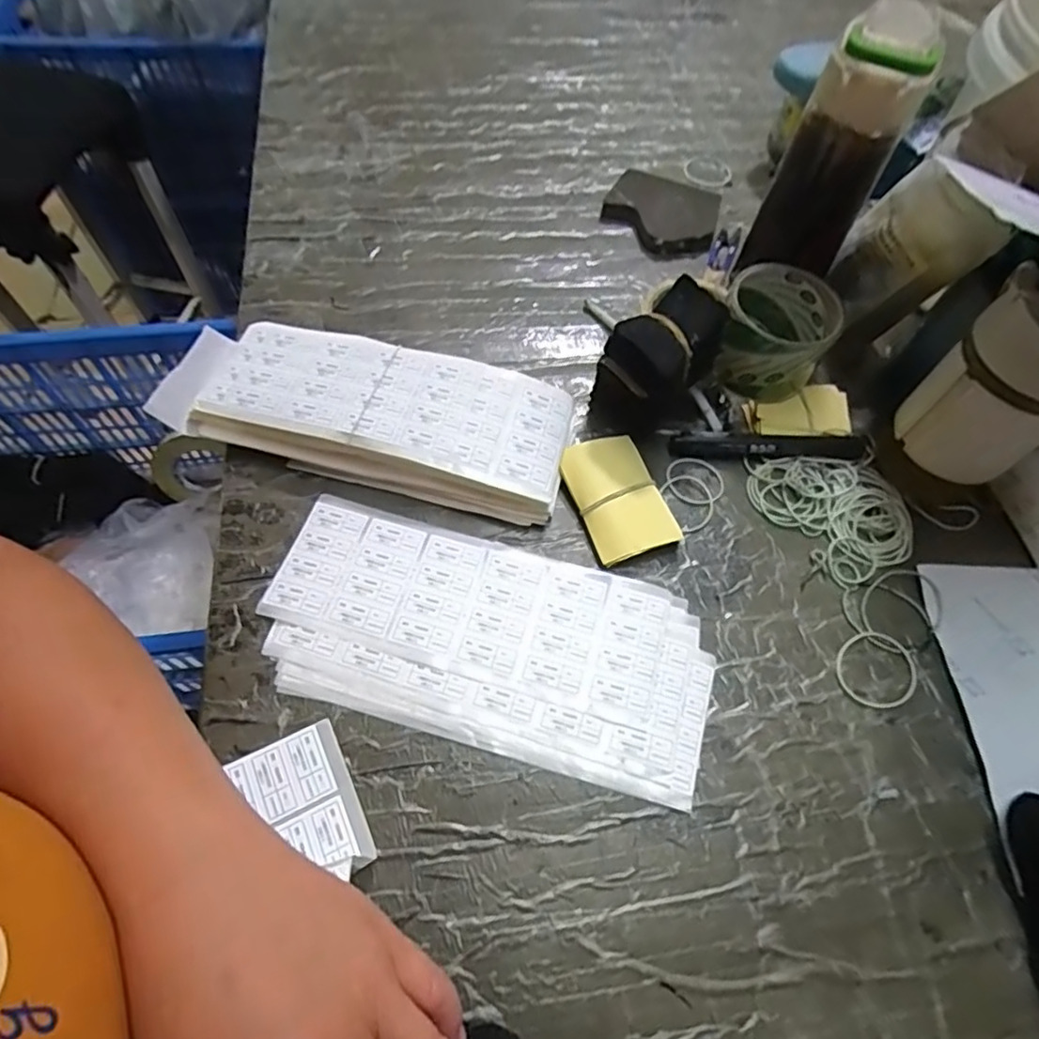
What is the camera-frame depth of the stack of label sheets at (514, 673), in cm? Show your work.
Edges: (269, 584), (707, 716)
True size parallel to the image plane ≈ 29.4 cm
Apparent size = √((707 - 269)² + (716 - 584)²) = 457 px
Focal length ≈ 620 px
Depth = focal length × true size / apparent size = 620 × 29.4 / 457 = 39.9 cm
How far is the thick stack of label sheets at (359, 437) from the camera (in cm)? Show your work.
Edges: (163, 380), (559, 480)
True size parallel to the image plane ≈ 30.2 cm
Apparent size = √((559 - 163)² + (480 - 380)²) = 408 px
Depth = focal length × true size / apparent size = 620 × 30.2 / 408 = 45.9 cm
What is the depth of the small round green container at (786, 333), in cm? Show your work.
Edges: (776, 263), (776, 403)
True size parallel to the image plane ≈ 10.9 cm
Apparent size = 403 - 263 = 140 px
Depth = focal length × true size / apparent size = 620 × 10.9 / 140 = 48.3 cm
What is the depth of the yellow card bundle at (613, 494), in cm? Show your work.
Edges: (592, 439), (644, 554)
True size parallel to the image plane ≈ 9.1 cm
Apparent size = √((644 - 592)² + (554 - 439)²) = 126 px
Depth = focal length × true size / apparent size = 620 × 9.1 / 126 = 44.8 cm
